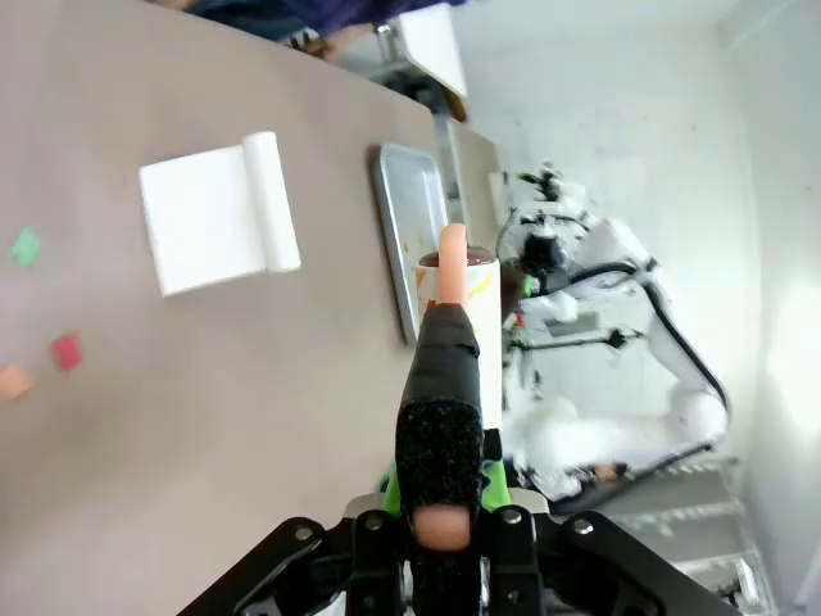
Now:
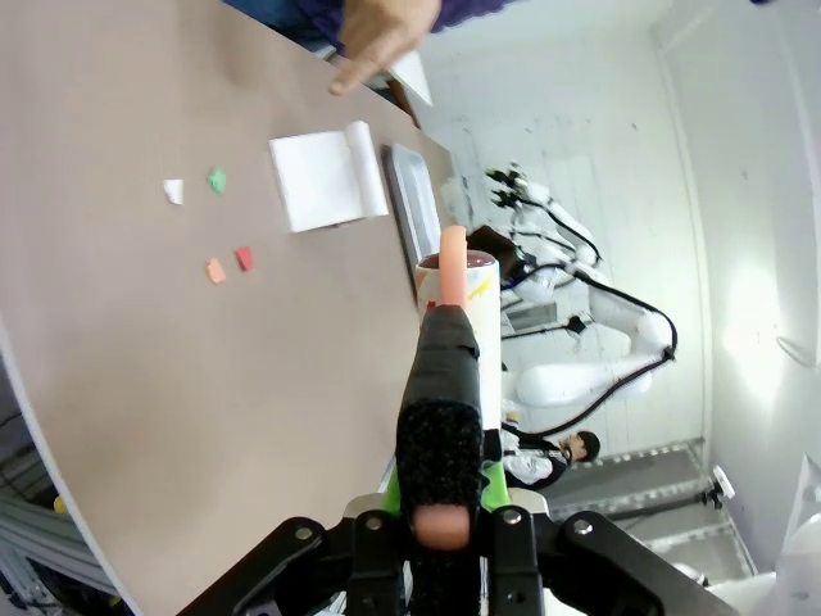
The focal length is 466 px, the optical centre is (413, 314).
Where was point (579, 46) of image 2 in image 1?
[637, 40]
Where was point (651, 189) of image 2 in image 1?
[707, 197]
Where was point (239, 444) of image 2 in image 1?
[60, 586]
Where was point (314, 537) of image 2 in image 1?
on the gripper
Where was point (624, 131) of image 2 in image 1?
[682, 133]
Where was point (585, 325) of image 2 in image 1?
[626, 340]
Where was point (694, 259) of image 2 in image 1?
[747, 276]
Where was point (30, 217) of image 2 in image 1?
out of view
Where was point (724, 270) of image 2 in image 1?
[777, 290]
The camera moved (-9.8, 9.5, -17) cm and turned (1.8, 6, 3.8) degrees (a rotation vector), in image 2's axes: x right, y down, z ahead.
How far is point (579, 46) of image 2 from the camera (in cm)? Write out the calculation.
In image 1: (637, 40)
Lens distortion: too large to triangulate
Estimated depth: about 336.0 cm
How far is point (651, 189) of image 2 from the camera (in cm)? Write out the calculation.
In image 1: (707, 197)
Lens distortion: too large to triangulate
Estimated depth: about 349.1 cm
